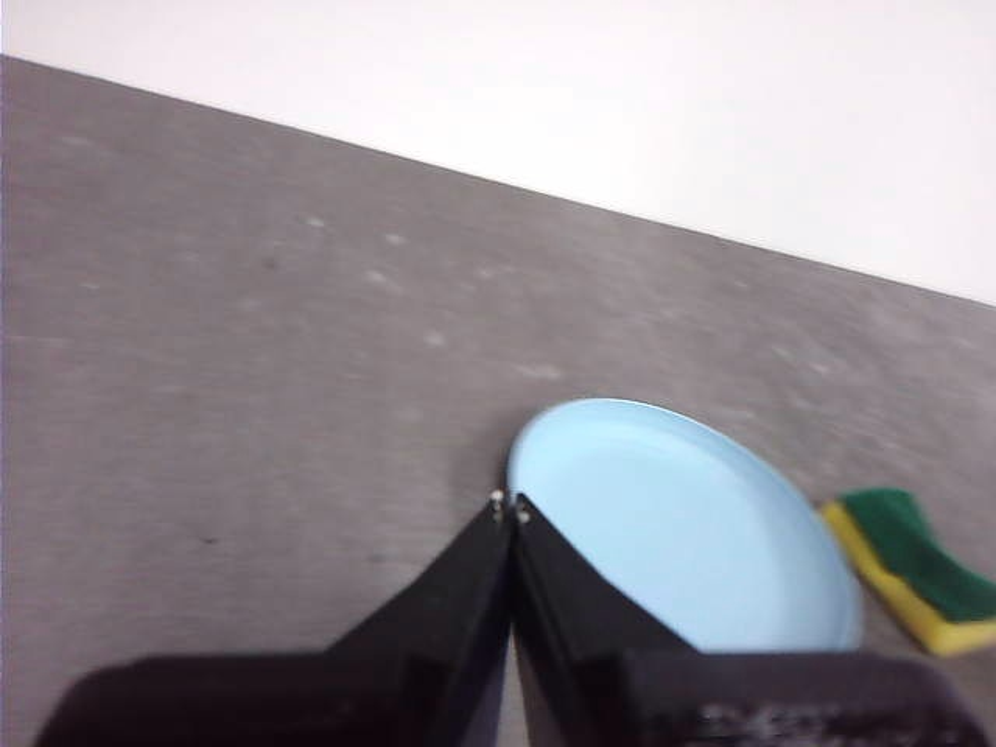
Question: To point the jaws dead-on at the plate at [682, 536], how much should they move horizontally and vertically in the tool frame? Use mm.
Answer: It's 99 millimeters right and 160 millimeters down in the gripper's frame.

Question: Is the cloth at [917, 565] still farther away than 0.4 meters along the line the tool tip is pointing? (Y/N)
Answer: N

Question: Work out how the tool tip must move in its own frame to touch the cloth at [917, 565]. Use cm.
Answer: The fingertips will meet the cloth at [917, 565] after a gripper-frame move of 24.5 centimeters right, 18.8 centimeters down and 25.7 centimeters forward.

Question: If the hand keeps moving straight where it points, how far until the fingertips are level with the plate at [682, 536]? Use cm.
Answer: The plate at [682, 536] is 24.6 centimeters ahead.

